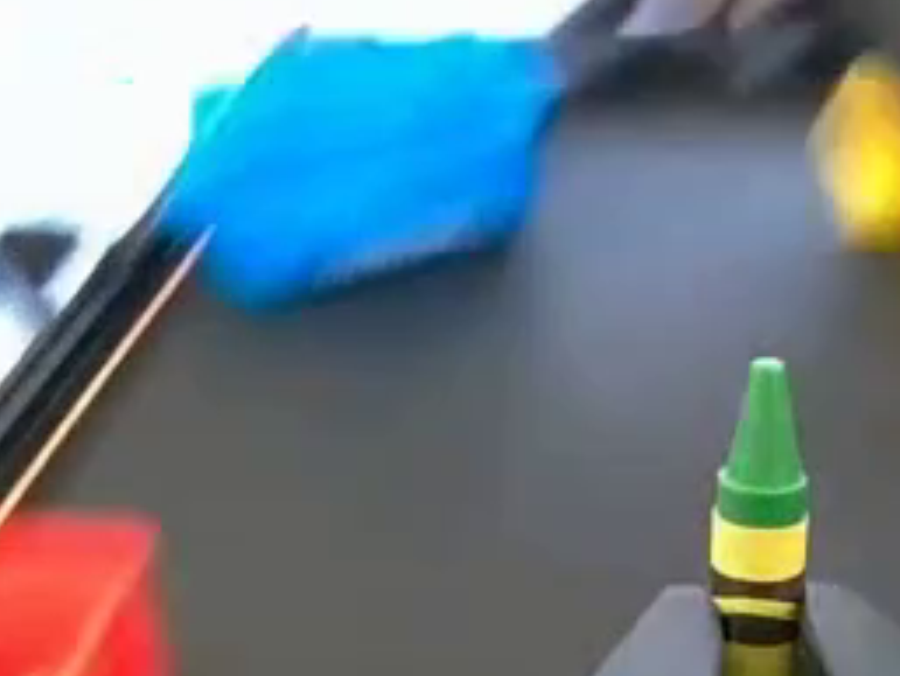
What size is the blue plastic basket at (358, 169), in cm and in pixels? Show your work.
Real size ≈ 14.6 cm
Edges: (180, 173), (537, 173)
Size in pixels = 537 − 180 = 357 px
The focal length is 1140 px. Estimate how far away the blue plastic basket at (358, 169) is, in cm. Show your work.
Depth = focal length × real size ÷ size in pixels = 1140 × 14.6 ÷ 357 = 46.6 cm
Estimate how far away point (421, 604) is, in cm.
36.1
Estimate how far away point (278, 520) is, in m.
0.40
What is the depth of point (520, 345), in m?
0.45
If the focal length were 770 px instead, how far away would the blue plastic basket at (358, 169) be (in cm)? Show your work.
Depth = focal length × real size ÷ size in pixels = 770 × 14.6 ÷ 357 = 31.5 cm
